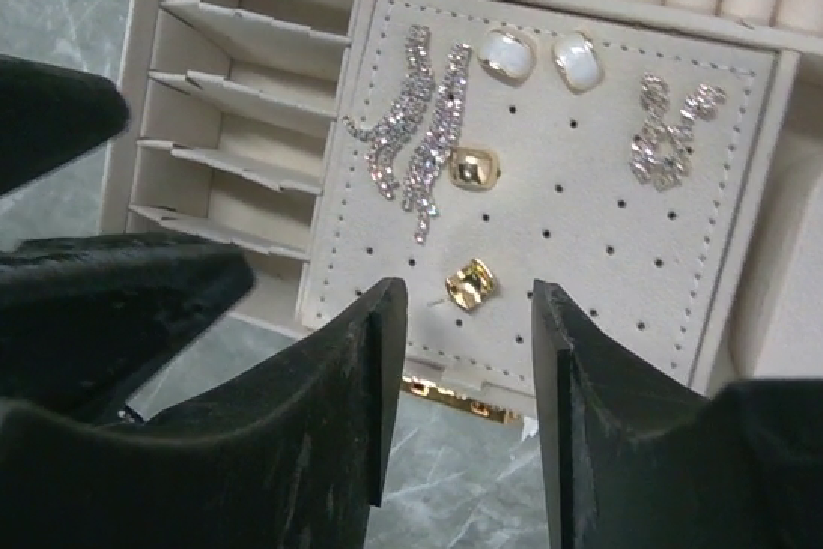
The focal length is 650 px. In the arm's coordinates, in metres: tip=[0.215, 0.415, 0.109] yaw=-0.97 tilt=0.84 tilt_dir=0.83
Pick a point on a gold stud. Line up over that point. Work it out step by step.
Gold stud: pixel (470, 286)
Going straight down, the gripper lands at: (489, 283)
Offset right in the image ≈ -0.006 m
Offset up in the image ≈ -0.001 m
Image right, in the arm's axes = (cos(yaw), sin(yaw)) = (cos(-0.97), sin(-0.97)) = (0.565, -0.825)
Image up, in the arm's axes = (-sin(yaw), cos(yaw)) = (0.825, 0.565)
Move = offset right * image right + offset up * image up = -0.006 * (0.565, -0.825) + (-0.001) * (0.825, 0.565) = (-0.004, 0.004) m
Target = tip + move = (0.215, 0.415) + (-0.004, 0.004) = (0.211, 0.419) m
Distance to move = sqrt((-0.004)^2 + 0.004^2) = 0.006 m
Already lined up (within 0.02 m)? 0.006 < 0.02, so yes
